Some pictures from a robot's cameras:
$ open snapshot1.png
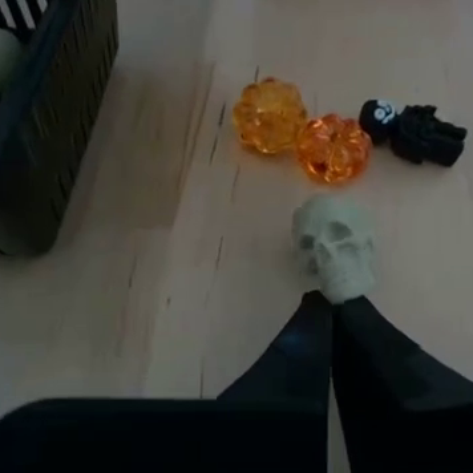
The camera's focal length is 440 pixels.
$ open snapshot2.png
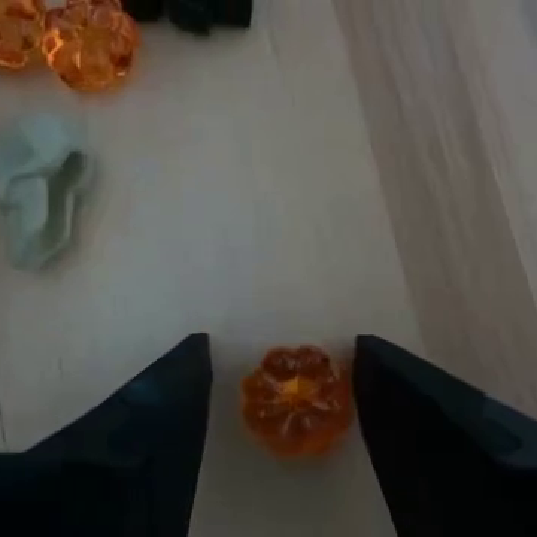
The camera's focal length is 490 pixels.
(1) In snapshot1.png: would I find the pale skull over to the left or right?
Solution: right
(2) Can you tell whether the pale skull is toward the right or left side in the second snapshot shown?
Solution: left
